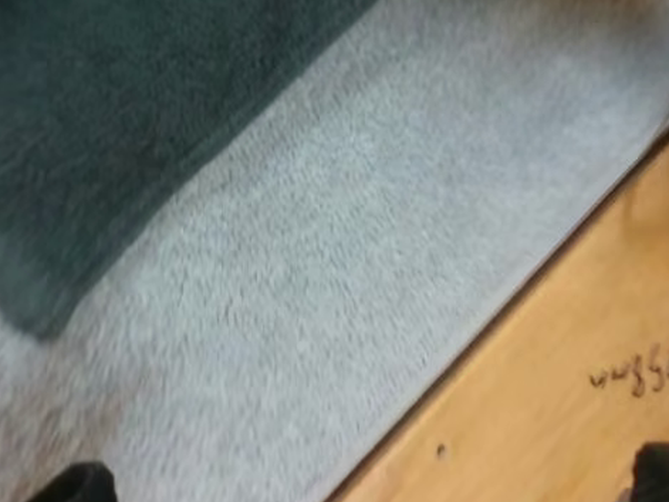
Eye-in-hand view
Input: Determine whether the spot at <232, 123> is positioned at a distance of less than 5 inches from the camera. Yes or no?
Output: no
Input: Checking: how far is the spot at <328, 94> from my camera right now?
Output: Roughly 255 millimeters from the viewpoint.
